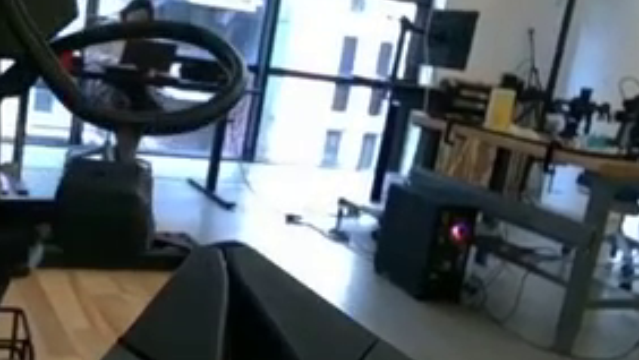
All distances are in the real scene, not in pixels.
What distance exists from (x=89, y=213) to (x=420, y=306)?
3.117 meters

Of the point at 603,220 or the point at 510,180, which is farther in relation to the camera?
the point at 510,180

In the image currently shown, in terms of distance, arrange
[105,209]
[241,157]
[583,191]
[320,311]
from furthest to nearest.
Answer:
[241,157]
[583,191]
[105,209]
[320,311]

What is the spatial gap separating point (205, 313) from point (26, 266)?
24.5 cm

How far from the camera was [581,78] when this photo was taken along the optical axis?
14.317 ft

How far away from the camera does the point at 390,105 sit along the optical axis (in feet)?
14.360

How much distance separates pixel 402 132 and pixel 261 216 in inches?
37.96

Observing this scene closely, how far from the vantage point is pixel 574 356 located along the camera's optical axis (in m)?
3.101

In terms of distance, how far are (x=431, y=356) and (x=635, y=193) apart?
46.81 inches

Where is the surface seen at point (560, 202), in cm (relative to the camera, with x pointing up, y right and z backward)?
(-9.9, 106.7, -365.6)

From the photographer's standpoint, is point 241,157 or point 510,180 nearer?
point 510,180

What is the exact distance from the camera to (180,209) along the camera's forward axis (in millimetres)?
3974

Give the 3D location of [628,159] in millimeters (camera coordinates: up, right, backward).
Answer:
(86, 1213, -3273)

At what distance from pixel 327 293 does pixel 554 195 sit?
124.1 cm

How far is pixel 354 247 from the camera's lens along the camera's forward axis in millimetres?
3973

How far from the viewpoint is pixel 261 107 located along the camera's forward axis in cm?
501.5

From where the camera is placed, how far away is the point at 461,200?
3454 mm

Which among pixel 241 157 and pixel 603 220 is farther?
pixel 241 157

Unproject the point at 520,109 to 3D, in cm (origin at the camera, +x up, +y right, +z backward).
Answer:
(34.0, 92.7, -378.2)

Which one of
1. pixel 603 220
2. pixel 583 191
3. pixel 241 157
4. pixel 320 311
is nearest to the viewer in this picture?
pixel 320 311

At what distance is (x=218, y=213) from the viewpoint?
4.041 m

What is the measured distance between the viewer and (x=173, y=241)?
0.844m

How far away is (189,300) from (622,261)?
407.8 centimetres
